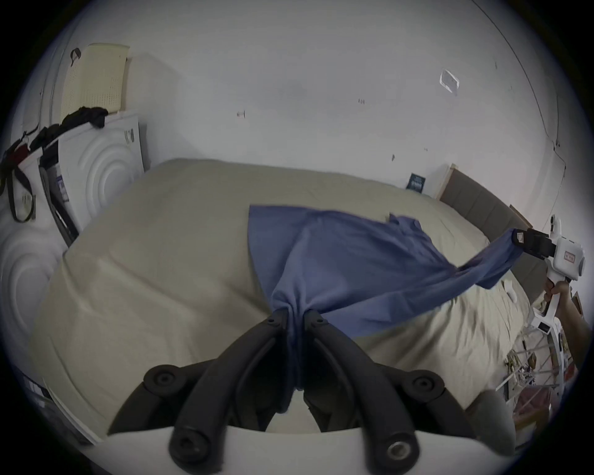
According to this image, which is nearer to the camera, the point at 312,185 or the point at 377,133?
the point at 312,185

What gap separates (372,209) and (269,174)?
470 millimetres

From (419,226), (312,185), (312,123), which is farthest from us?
(312,123)

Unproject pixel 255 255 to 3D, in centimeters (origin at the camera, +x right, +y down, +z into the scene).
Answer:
(-8.5, 3.5, 34.5)

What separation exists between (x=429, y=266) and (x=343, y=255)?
10.24 inches

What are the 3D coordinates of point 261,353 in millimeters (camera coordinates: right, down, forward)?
(-16, 51, 66)

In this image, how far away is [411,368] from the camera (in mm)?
203

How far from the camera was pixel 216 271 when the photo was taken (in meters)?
0.304

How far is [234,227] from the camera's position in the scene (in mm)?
413

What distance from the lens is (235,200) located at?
1.690 ft

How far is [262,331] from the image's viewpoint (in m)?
0.082

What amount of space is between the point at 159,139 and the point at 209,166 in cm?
48.7

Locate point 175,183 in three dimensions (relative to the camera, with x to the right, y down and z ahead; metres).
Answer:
(-0.468, -0.211, 0.549)

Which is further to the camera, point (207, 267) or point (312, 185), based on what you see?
point (312, 185)

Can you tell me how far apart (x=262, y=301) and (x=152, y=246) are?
286mm

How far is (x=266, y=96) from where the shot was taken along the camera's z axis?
70.8 centimetres

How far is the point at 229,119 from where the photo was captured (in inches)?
29.84

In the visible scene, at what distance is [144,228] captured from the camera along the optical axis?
342 millimetres

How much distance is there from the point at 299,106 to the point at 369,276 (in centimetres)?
89.4

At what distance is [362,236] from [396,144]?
35.96 inches

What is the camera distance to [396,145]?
0.932 m

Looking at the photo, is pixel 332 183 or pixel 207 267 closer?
pixel 207 267

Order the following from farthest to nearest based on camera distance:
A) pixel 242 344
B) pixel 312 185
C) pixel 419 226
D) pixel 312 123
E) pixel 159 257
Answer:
pixel 312 123
pixel 312 185
pixel 419 226
pixel 159 257
pixel 242 344
